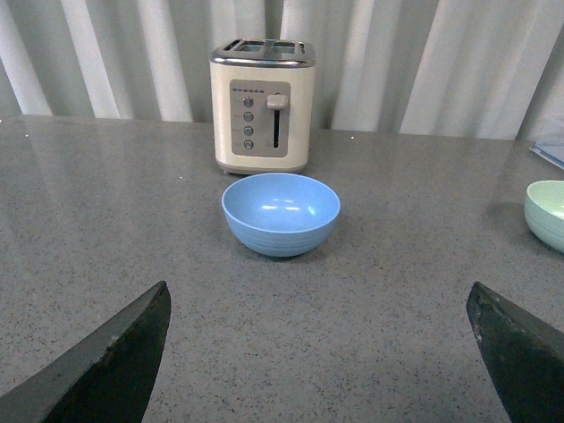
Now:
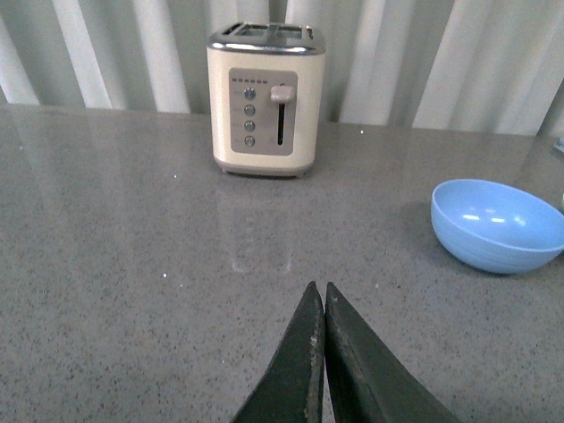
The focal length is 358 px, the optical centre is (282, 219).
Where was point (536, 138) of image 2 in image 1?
[515, 142]
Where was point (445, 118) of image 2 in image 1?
[430, 124]
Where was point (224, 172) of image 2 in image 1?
[225, 173]
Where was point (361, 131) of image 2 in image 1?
[352, 137]
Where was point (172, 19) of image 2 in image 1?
[177, 36]
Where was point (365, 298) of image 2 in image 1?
[350, 277]
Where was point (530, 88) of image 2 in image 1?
[506, 97]
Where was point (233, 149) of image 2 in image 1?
[234, 152]
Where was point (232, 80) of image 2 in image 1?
[233, 90]
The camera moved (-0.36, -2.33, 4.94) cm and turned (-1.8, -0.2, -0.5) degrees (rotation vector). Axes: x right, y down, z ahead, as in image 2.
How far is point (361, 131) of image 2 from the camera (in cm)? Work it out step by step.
In image 1: (352, 137)
Lens distortion: small
Without the rotation = (352, 137) rotated by (1.8, 0.2, 0.5) degrees = (355, 126)
Shift in x = 355 - 361 = -6 px, too small to triangulate
Estimated depth ≈ 71.0 cm
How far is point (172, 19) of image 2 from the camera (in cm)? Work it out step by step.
In image 1: (177, 36)
Lens distortion: small
Without the rotation = (177, 36) rotated by (1.8, 0.2, 0.5) degrees = (178, 21)
Shift in x = 178 - 172 = 6 px, too small to triangulate
Estimated depth ≈ 66.9 cm
